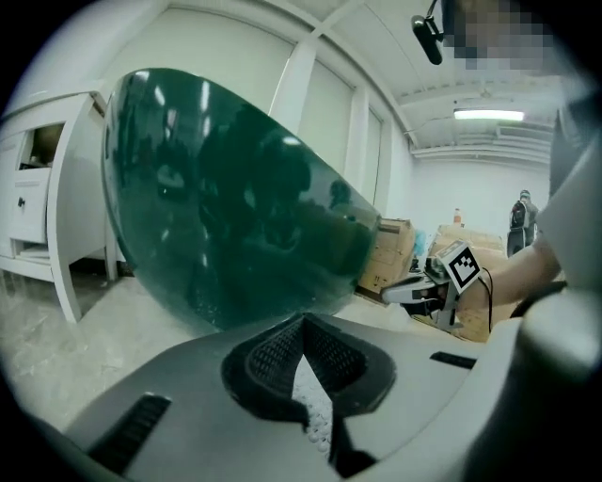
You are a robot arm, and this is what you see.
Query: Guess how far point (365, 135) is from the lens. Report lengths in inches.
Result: It's 53.7 inches away.
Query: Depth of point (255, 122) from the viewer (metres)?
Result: Point (255, 122) sits about 0.188 metres away.
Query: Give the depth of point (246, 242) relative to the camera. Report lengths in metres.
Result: I'd say 0.245 metres.
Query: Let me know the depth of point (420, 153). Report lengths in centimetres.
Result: The depth is 223.7 centimetres.
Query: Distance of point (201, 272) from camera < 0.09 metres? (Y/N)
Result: N.
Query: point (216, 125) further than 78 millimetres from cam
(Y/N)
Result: Y.
